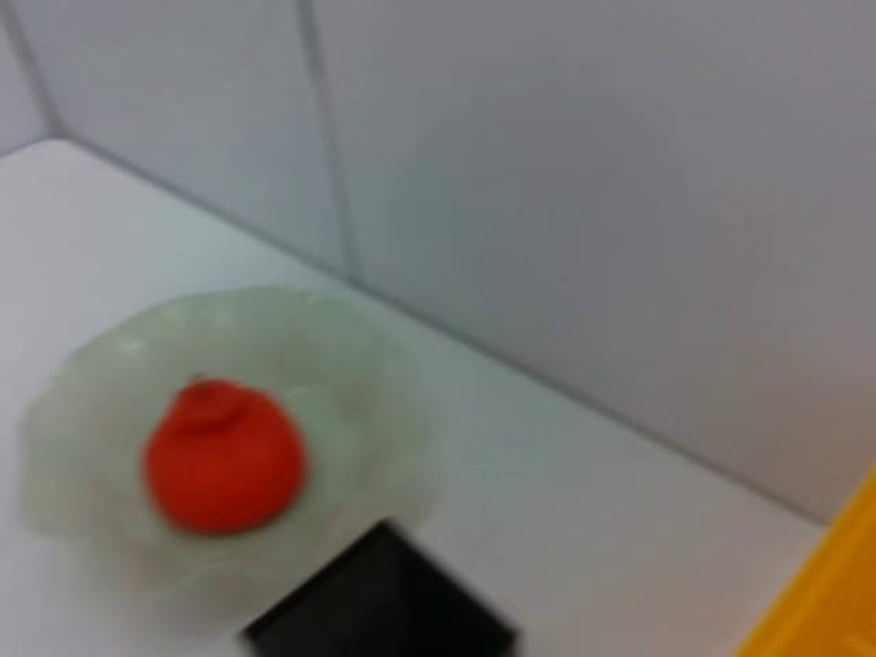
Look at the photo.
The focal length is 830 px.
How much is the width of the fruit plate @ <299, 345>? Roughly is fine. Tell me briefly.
roughly 23 centimeters

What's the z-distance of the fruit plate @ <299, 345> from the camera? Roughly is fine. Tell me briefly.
Around 51 centimeters.

